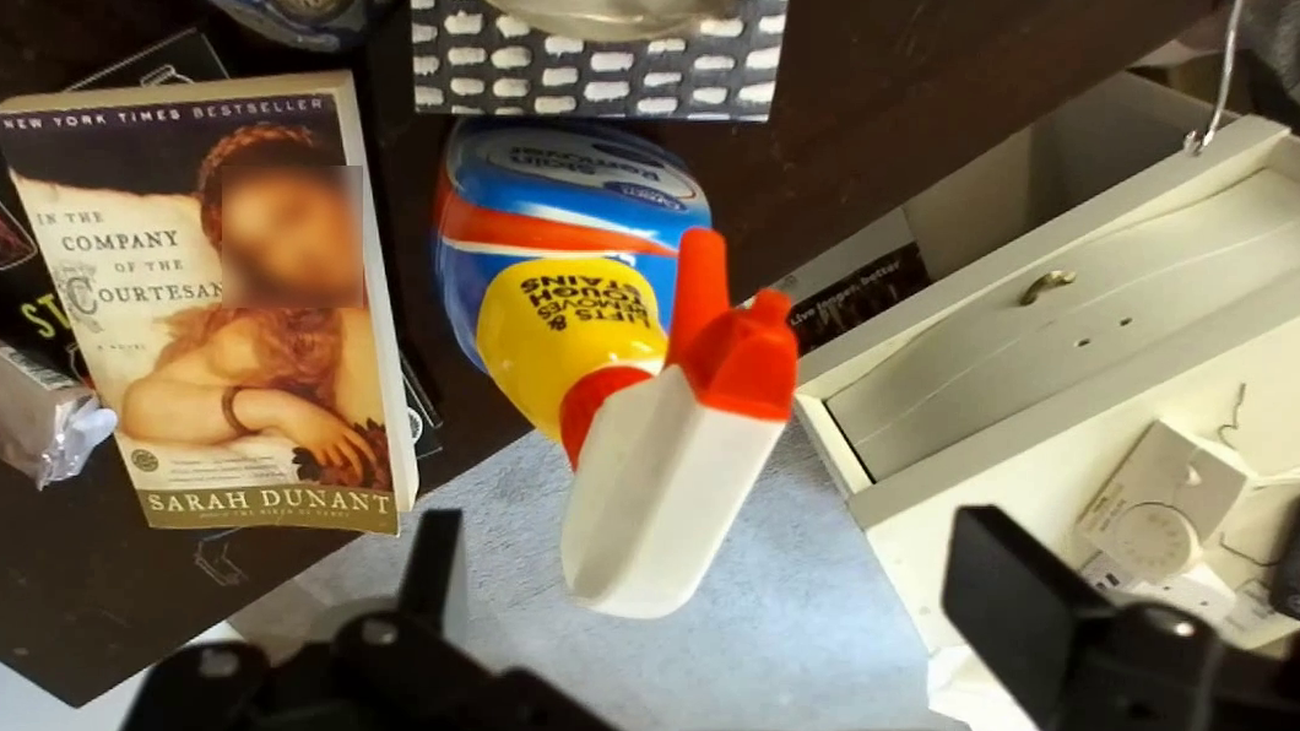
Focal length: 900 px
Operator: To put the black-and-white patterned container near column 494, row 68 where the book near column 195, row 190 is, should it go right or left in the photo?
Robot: left
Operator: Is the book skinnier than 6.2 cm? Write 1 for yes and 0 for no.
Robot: 0
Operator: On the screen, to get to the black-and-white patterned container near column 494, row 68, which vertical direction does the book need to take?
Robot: up
